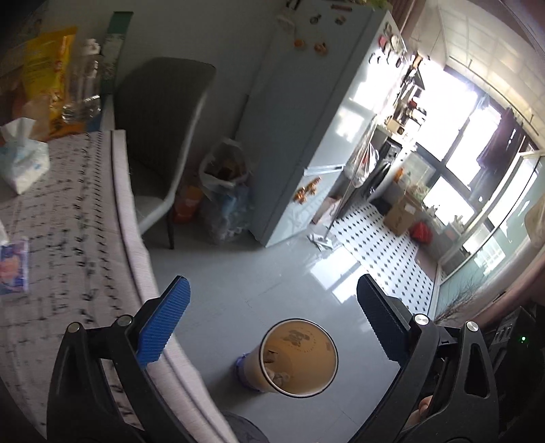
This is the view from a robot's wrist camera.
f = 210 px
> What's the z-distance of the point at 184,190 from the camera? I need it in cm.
Maybe 105.7 centimetres.
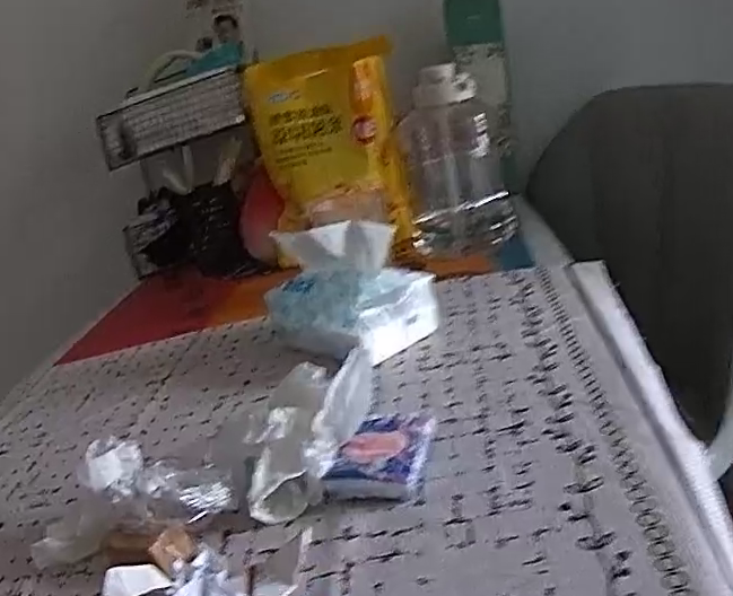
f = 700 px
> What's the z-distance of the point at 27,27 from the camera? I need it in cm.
Maybe 118.5 centimetres.
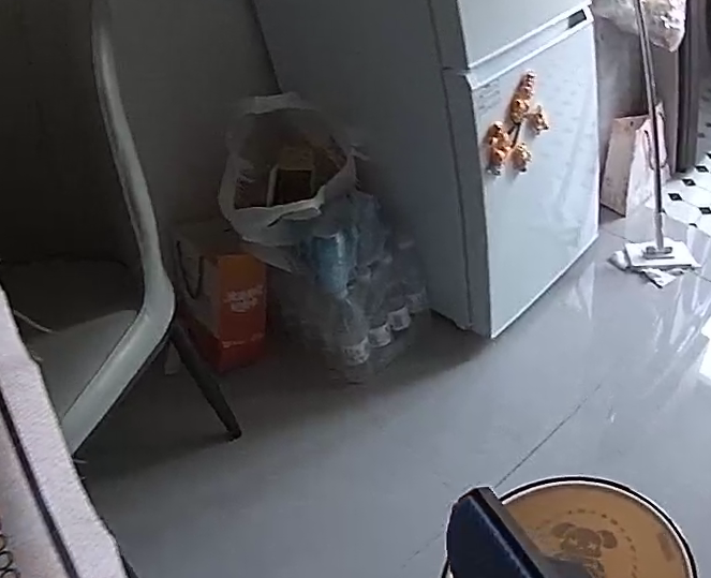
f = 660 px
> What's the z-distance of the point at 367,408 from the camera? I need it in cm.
Maybe 126.9 centimetres.
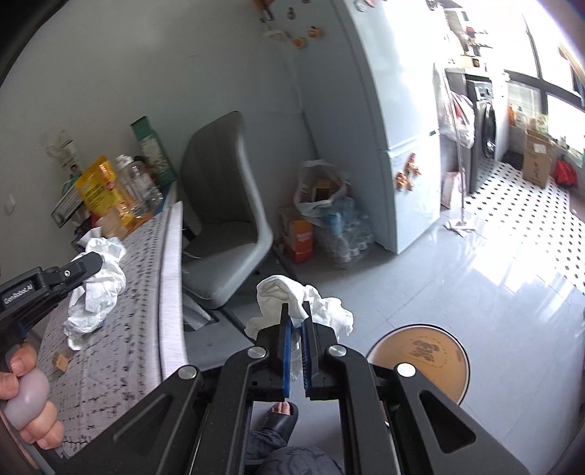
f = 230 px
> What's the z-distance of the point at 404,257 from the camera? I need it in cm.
Maybe 108.8 centimetres.
